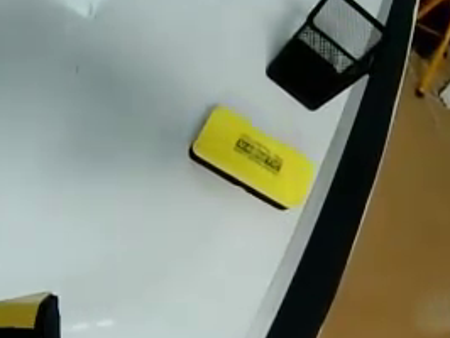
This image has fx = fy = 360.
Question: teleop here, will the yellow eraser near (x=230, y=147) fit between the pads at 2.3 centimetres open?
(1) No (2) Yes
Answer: (1)

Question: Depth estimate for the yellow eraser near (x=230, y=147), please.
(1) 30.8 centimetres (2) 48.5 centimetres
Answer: (1)

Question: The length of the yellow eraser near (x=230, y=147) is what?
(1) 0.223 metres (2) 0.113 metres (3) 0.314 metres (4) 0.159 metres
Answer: (2)

